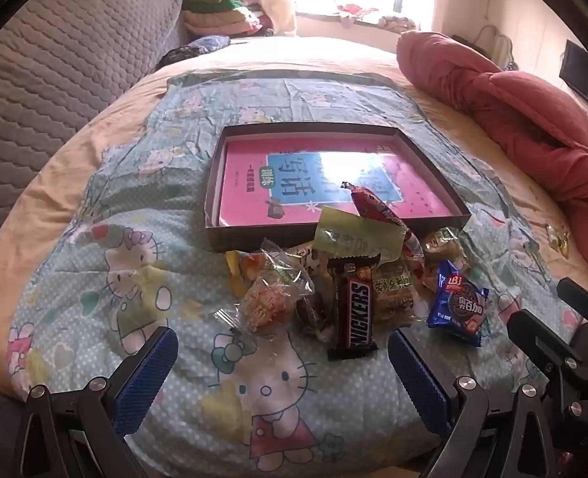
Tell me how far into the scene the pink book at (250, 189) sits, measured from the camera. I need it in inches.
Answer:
~11.8 inches
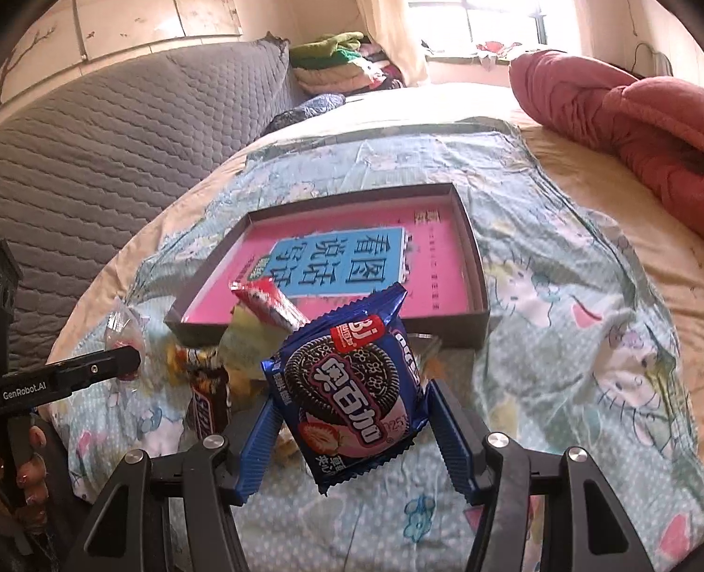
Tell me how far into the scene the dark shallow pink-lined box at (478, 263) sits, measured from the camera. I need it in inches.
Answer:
~8.6 inches
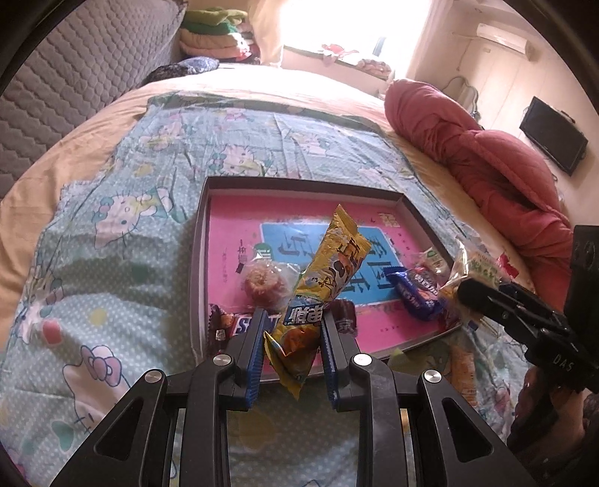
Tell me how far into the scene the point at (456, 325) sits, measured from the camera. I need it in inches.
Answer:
~7.6 inches
